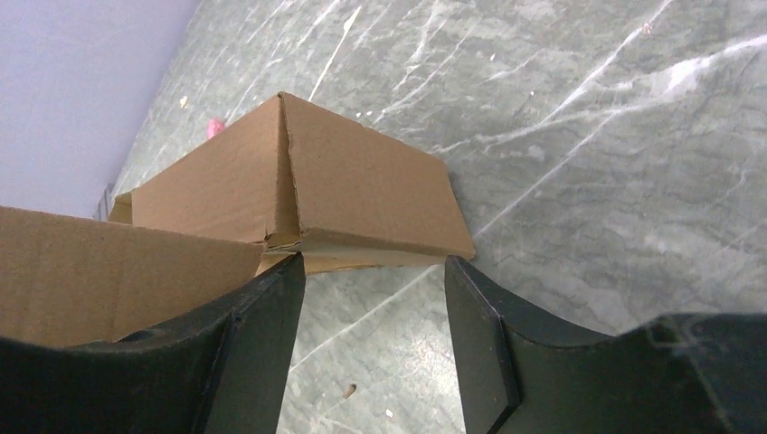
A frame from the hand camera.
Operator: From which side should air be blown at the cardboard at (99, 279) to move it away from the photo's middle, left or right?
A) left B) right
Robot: B
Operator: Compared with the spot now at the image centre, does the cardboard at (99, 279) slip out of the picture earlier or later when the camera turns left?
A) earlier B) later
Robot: B
